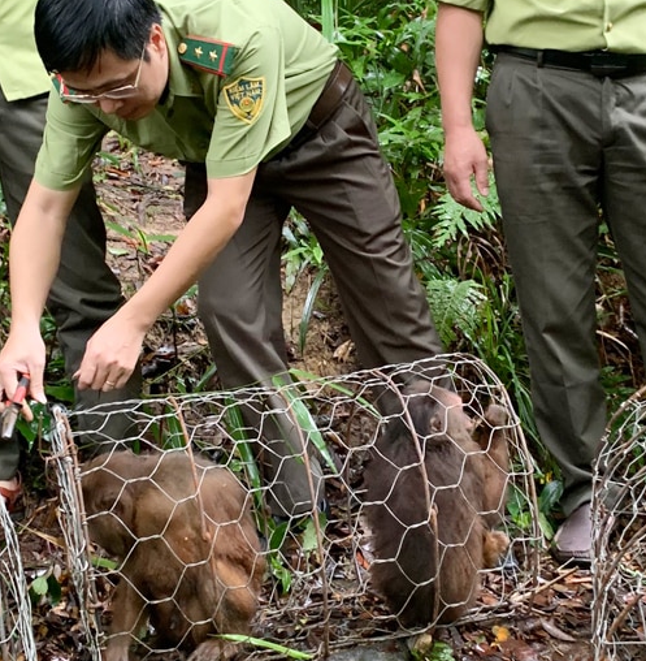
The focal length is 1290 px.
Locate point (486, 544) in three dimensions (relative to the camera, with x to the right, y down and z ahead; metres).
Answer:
(0.48, 0.62, 3.83)

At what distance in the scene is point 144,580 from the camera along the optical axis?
3482 millimetres

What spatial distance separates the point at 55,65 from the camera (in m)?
3.03

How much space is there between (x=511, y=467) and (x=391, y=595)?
0.91 m

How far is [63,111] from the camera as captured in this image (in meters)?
3.45

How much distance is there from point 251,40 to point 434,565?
1.47m

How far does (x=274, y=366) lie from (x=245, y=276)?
0.95ft

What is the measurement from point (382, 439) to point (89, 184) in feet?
3.92

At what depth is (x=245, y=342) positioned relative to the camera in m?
3.76

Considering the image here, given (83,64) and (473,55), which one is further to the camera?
(473,55)

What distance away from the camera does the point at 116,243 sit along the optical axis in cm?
523

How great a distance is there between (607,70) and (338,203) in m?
0.88

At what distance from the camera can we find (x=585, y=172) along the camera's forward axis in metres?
3.85

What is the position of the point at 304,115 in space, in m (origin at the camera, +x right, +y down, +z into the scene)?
(-0.05, -0.63, 3.76)

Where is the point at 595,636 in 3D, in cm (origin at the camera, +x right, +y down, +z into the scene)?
(65, 73, 314)

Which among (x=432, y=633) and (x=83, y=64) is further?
(x=432, y=633)

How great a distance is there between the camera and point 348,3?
5.29m

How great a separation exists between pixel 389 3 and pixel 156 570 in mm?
2906

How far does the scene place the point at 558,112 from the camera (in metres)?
3.76

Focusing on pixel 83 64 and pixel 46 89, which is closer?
pixel 83 64

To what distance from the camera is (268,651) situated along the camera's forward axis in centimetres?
361
